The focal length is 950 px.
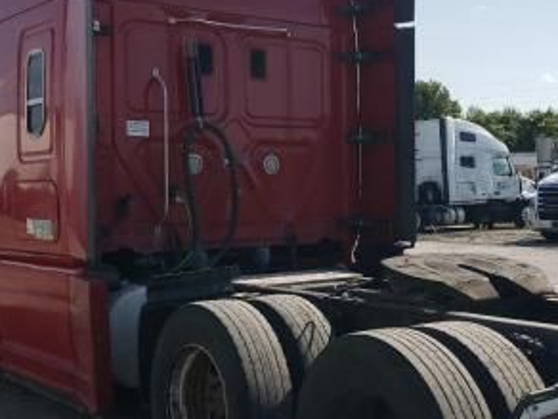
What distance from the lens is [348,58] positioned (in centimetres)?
693

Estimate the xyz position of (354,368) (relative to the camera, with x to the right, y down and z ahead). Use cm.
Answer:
(30, 63, 376)

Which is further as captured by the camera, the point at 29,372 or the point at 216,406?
the point at 29,372

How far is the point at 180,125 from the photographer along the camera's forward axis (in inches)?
249

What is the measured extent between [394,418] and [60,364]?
10.1 feet

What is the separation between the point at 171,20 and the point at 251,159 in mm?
1083

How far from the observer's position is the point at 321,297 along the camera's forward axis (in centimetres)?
516

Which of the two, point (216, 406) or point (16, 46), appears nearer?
point (216, 406)

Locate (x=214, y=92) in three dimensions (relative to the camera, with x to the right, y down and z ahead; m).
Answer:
(-0.43, -0.78, 6.47)

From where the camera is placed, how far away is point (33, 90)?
21.7ft

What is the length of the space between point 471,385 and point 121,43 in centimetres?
361

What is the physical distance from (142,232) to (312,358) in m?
1.98

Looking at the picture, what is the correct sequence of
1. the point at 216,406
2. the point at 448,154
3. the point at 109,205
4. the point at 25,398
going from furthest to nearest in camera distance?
the point at 448,154 → the point at 25,398 → the point at 109,205 → the point at 216,406

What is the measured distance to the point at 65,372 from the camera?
236 inches

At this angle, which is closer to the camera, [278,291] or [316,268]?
[278,291]

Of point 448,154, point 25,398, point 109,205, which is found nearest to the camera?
point 109,205

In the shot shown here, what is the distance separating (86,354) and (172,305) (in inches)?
22.4

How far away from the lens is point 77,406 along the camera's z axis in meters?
5.90

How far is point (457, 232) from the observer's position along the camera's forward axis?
2979 cm

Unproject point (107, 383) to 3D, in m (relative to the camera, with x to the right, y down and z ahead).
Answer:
(-0.98, 1.00, 5.60)

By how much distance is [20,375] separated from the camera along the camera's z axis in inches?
264

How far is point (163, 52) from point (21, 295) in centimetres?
189

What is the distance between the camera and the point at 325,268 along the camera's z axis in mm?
6886
